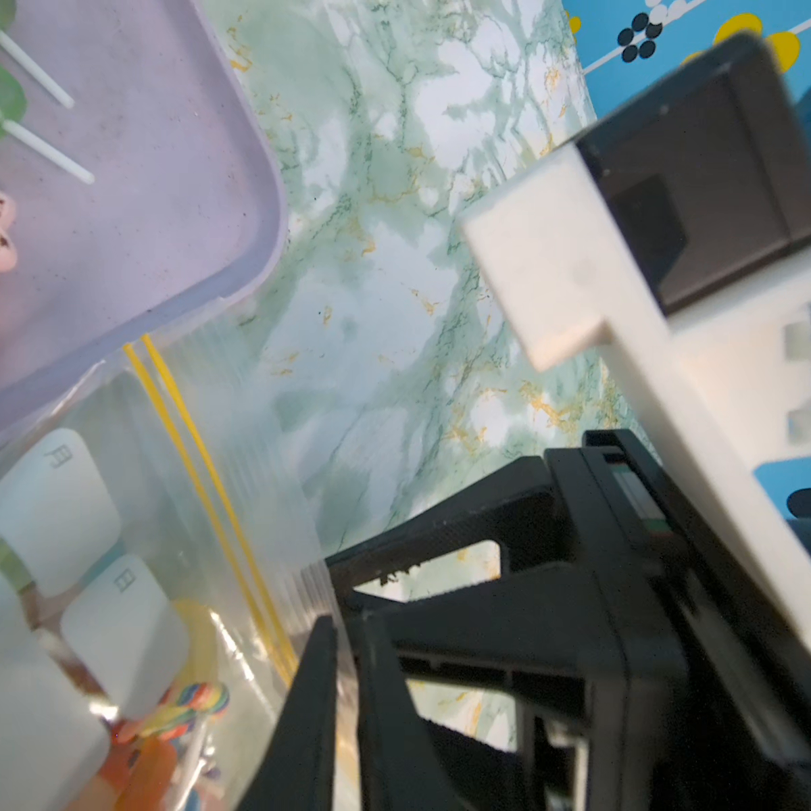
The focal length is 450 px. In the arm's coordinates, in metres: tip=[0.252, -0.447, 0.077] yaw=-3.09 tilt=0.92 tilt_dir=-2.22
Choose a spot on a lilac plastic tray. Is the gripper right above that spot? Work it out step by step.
Lilac plastic tray: at (139, 246)
Where the gripper would land: (216, 586)
Error right in the image ~ -0.030 m
Error up in the image ~ 0.094 m
Image right, in the arm's axes = (cos(yaw), sin(yaw)) = (cos(-3.09), sin(-3.09)) = (-0.999, -0.052)
Image up, in the arm's axes = (-sin(yaw), cos(yaw)) = (0.052, -0.999)
Move = error right * image right + error up * image up = -0.030 * (-0.999, -0.052) + 0.094 * (0.052, -0.999) = (0.035, -0.092) m
New position = tip + move = (0.252, -0.447) + (0.035, -0.092) = (0.287, -0.539) m
Length of the move = sqrt(0.035**2 + (-0.092)**2) = 0.098 m
Lined up (within 0.02 m)? 0.098 >= 0.02, so no
